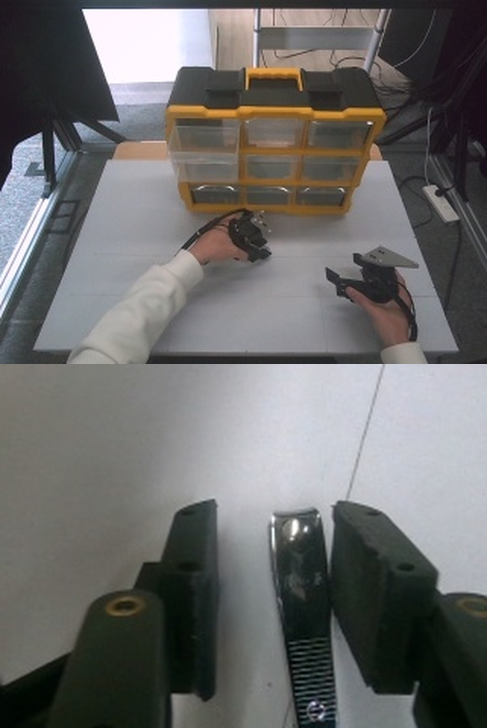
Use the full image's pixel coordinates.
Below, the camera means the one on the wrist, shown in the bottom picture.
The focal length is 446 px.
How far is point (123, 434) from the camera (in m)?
0.12
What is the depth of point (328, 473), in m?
0.11
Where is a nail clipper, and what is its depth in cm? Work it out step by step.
Location: (304, 641)
Endpoints: (285, 642), (329, 638)
Apparent span = sqrt((329 - 285)^2 + (642 - 638)^2) = 44 px
Physical span ≈ 1.0 cm
Depth = focal length * physical span / apparent span = 446 * 1.0 / 44 = 10.1 cm
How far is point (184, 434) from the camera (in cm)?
11.6
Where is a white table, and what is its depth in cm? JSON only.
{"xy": [66, 457], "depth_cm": 11.4}
